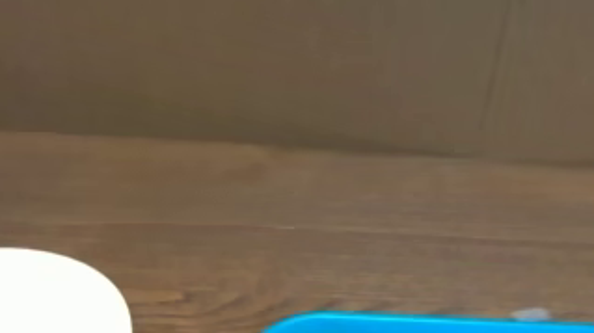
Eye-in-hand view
Point [449, 146] has a depth from the camera of 0.618 m.
Point [488, 285] lies at roughly 0.411 m from the camera.
The camera is separated from point [360, 125] by 0.617 m.
The estimated depth of point [539, 159] from the camera is 0.616 m.
The camera is separated from point [270, 186] by 0.546 m.
Judging by eye, point [425, 259] is 0.441 m from the camera.
